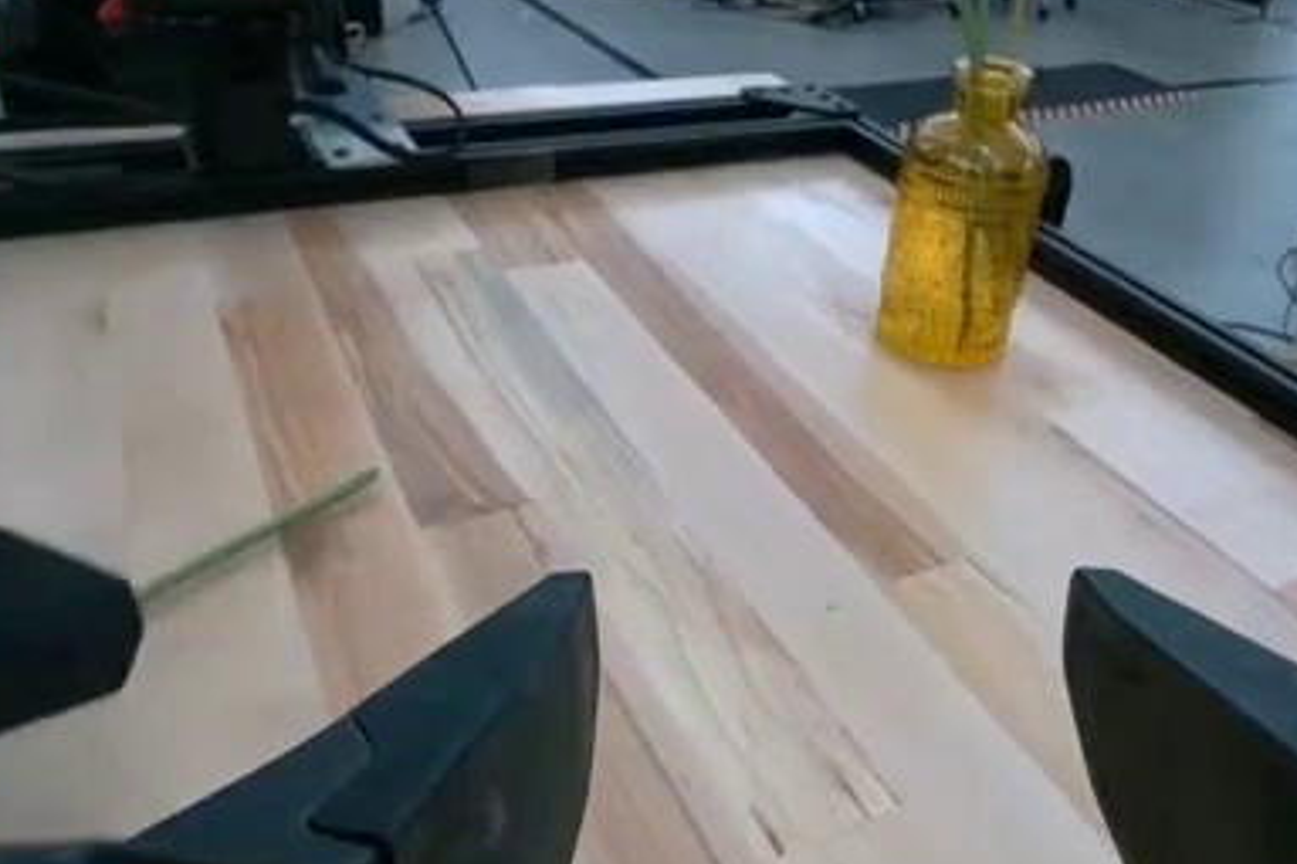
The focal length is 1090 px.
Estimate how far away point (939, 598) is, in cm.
37.0
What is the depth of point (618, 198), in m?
0.64
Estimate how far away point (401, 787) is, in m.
0.06
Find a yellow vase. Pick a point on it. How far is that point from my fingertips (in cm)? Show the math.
Where the fingertips would meet: pixel (838, 622), depth ≈ 10.9 cm
Yellow vase: pixel (976, 157), depth ≈ 46.5 cm
Ahead = object depth − fingertip depth = 46.5 − 10.9 = 35.6 cm
Right of the fingertips ≈ 9.4 cm
Down from the fingertips ≈ -13.8 cm
Total distance = √(ahead² + right² + down²) = √(35.6² + 9.4² + (-13.8)²) = 39.3 cm
